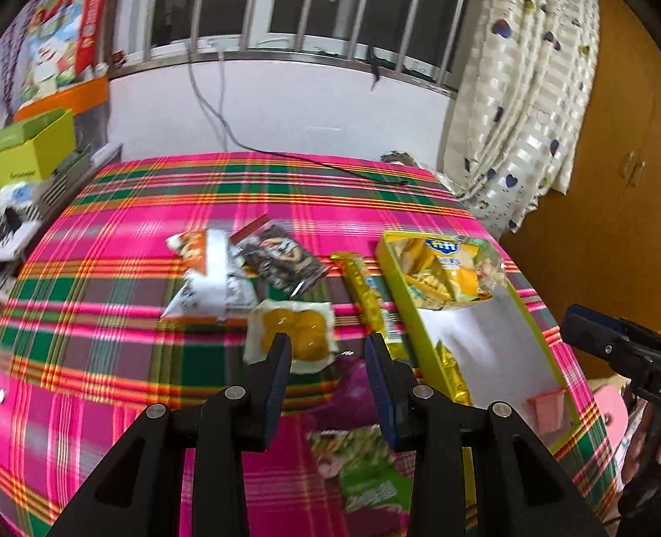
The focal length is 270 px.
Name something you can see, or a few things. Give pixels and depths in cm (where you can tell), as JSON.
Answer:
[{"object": "wooden cupboard", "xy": [624, 155]}, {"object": "white-orange bag", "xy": [208, 277], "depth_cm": 19.6}, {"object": "green bag", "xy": [363, 469], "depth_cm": 11.6}, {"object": "dark biscuit pack", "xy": [282, 259], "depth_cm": 23.8}, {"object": "long yellow bar", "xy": [367, 299], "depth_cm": 23.8}]

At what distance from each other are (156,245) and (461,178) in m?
0.803

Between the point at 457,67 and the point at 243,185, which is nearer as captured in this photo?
the point at 243,185

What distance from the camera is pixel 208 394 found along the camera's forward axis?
0.168 m

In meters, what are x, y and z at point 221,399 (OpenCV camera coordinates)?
(-0.035, 0.042, 0.074)

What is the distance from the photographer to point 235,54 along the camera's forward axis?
493 millimetres

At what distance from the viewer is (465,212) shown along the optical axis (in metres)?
0.473

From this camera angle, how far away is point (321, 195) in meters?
0.403

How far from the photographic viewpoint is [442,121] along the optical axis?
696 mm

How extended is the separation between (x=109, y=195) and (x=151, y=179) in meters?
0.084

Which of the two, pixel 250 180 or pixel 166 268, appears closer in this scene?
pixel 166 268

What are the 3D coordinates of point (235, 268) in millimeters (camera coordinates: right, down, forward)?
(-79, 0, 216)

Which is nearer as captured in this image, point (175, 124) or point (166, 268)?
point (166, 268)

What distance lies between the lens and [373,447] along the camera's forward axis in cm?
12.0

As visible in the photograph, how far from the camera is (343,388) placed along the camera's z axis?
0.163 m

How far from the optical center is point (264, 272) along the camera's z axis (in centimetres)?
24.0

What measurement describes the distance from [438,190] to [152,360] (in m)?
0.568

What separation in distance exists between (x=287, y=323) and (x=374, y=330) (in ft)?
0.236
